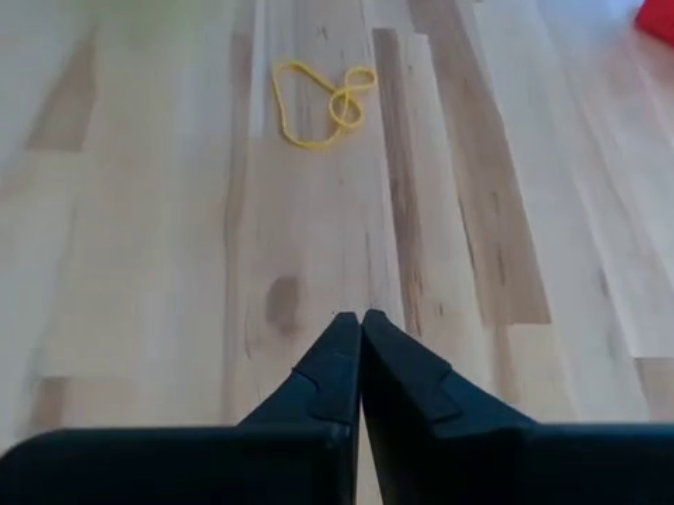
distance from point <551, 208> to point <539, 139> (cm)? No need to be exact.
6 cm

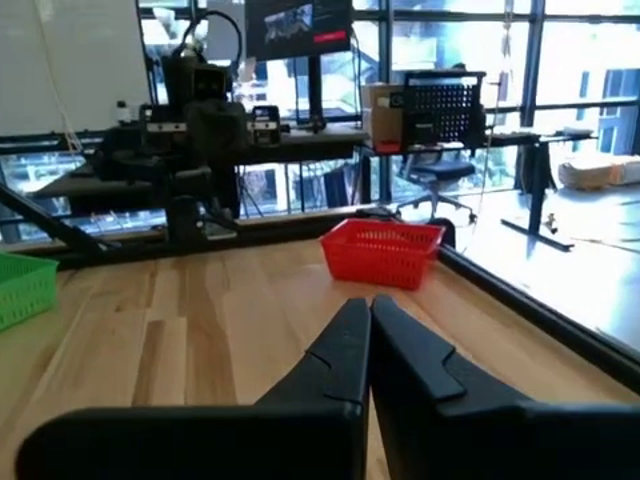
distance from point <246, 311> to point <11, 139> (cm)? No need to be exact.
323 cm

